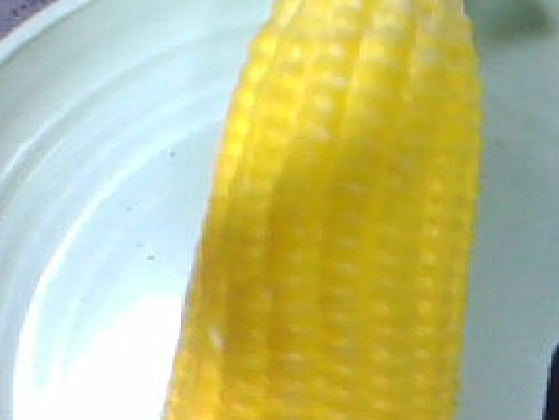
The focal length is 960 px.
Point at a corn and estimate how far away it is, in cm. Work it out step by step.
Position in the image: (311, 392)
Endpoints: (204, 223), (467, 260)
Size in pixels = √((467 − 204)² + (260 − 223)²) = 266 px
Real size ≈ 4.1 cm
Distance = focal length × real size / size in pixels = 960 × 4.1 / 266 = 14.8 cm
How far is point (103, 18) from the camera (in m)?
0.18
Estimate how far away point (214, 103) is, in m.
0.19
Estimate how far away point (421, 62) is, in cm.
14.0
